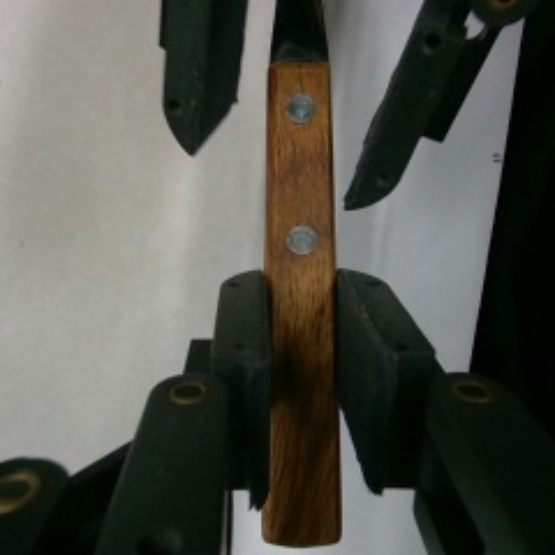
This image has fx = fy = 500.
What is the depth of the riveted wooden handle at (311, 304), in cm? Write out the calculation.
Real span ≈ 1.1 cm
Edges: (271, 304), (334, 304)
Span in the image = 334 - 271 = 63 px
Depth = focal length × real span / span in the image = 500 × 1.1 / 63 = 8.7 cm
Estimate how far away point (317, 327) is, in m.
0.085
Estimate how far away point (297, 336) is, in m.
0.085
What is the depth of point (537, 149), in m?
0.165
